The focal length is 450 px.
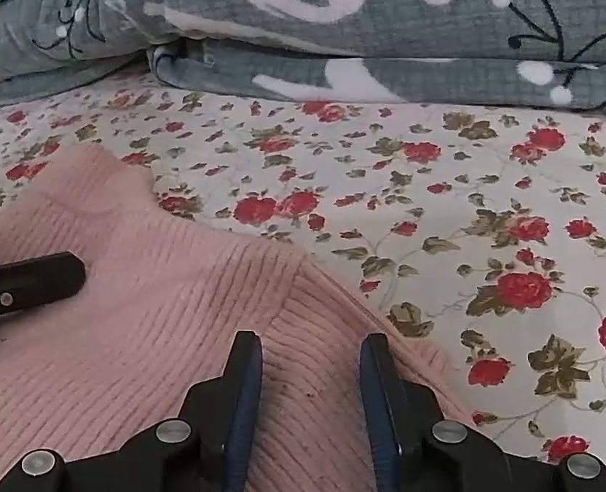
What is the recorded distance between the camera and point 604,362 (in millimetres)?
125

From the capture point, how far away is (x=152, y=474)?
2.59 inches

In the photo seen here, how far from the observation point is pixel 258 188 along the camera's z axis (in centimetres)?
23.8

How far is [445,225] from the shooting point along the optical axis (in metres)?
0.19

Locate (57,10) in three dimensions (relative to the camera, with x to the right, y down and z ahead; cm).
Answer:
(-23.3, -22.0, 33.7)

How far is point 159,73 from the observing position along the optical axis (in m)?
0.35

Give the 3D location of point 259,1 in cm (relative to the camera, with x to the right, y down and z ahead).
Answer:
(-2.9, -16.1, 26.6)

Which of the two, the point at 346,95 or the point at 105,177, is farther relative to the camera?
the point at 346,95

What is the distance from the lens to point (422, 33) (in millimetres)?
248

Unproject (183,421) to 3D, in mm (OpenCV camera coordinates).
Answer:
(-23, 34, 81)

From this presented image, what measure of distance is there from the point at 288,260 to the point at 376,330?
0.04 meters

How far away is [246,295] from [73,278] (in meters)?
0.08

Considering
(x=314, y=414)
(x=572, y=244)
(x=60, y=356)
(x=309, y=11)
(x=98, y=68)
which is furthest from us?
(x=98, y=68)

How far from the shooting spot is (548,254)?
169 millimetres

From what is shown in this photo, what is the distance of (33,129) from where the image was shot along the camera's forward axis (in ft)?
1.21

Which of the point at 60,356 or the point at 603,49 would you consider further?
the point at 603,49

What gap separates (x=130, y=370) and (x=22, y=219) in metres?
0.11

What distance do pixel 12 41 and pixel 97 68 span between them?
103 mm

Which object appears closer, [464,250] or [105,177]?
[464,250]

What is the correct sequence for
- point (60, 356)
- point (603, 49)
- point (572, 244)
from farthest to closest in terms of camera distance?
point (603, 49) → point (572, 244) → point (60, 356)

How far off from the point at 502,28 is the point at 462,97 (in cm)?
5.1

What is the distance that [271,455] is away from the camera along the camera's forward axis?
101 millimetres

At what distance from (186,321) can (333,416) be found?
57mm
